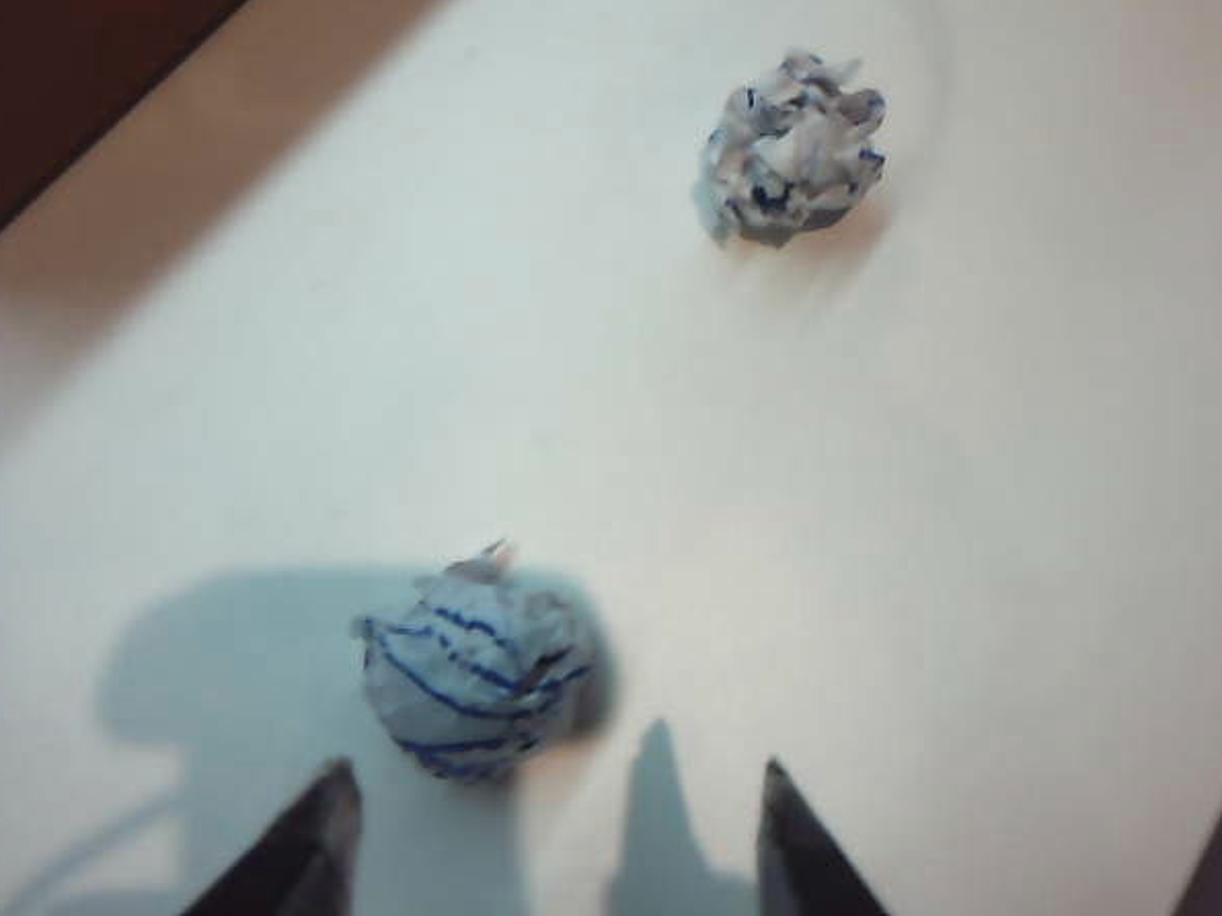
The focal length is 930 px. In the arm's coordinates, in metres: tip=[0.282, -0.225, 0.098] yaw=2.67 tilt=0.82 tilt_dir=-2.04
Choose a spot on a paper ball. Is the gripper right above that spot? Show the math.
Paper ball: at (471, 666)
Where the gripper would land: (586, 772)
Error right in the image ≈ -0.016 m
Error up in the image ≈ 0.016 m
Image right, in the arm's axes = (cos(yaw), sin(yaw)) = (cos(2.67), sin(2.67)) = (-0.891, 0.454)
Image up, in the arm's axes = (-sin(yaw), cos(yaw)) = (-0.454, -0.891)
Move = error right × image right + error up × image up = -0.016 × (-0.891, 0.454) + 0.016 × (-0.454, -0.891) = (0.007, -0.022) m
New position = tip + move = (0.282, -0.225) + (0.007, -0.022) = (0.289, -0.247) m
Distance to move = √(0.007² + (-0.022)²) = 0.023 m
Lined up (within 0.02 m)? 0.023 ≥ 0.02, so no
